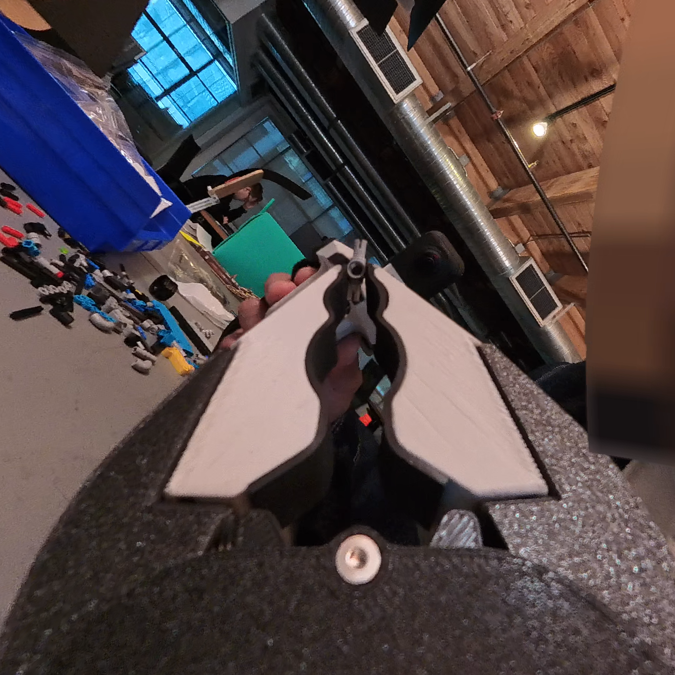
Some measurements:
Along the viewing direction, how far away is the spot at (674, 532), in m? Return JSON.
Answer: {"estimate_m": 0.257}
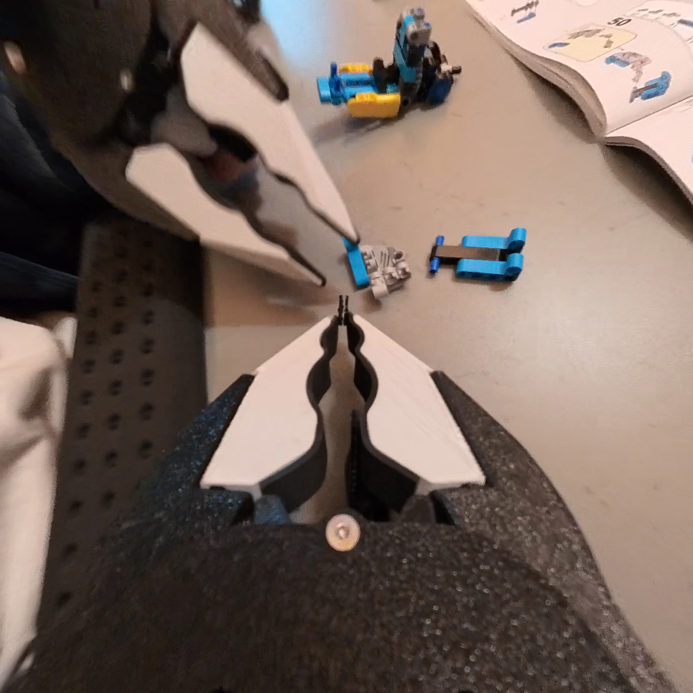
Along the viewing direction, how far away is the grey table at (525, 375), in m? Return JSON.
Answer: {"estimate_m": 0.145}
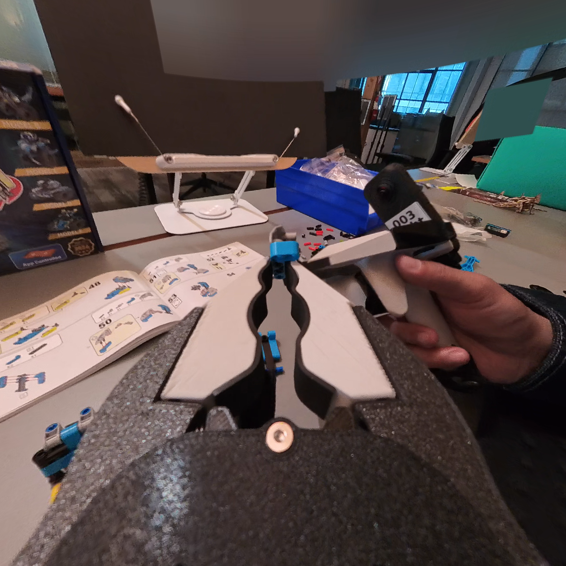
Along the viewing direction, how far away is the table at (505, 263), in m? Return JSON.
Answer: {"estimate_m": 0.507}
